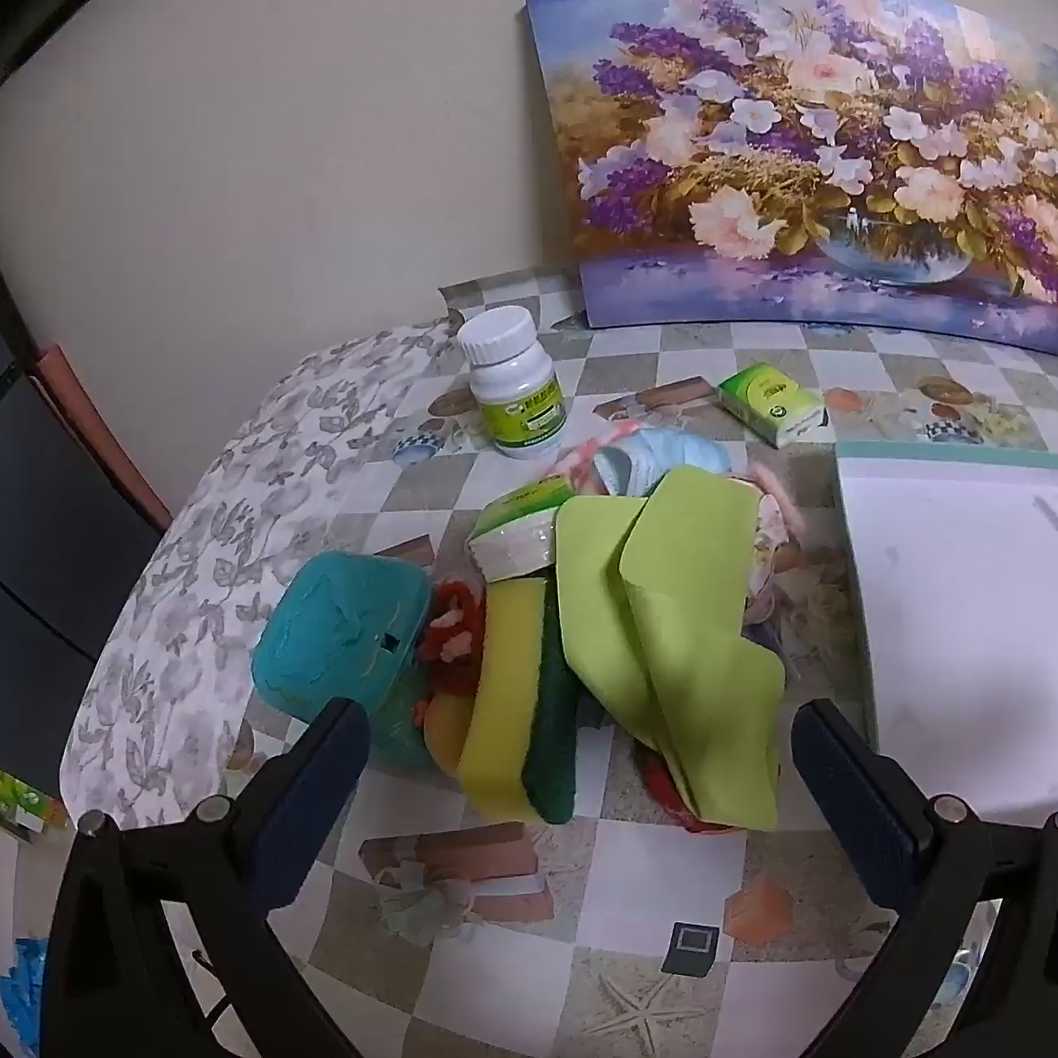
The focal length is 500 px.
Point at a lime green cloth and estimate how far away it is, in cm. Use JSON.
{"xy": [649, 574], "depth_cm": 18.0}
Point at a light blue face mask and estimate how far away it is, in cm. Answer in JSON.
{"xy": [631, 465], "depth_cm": 21.6}
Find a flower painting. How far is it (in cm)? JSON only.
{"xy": [726, 207], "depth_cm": 35.5}
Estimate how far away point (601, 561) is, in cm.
19.2
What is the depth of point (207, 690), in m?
0.298
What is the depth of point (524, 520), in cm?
19.4
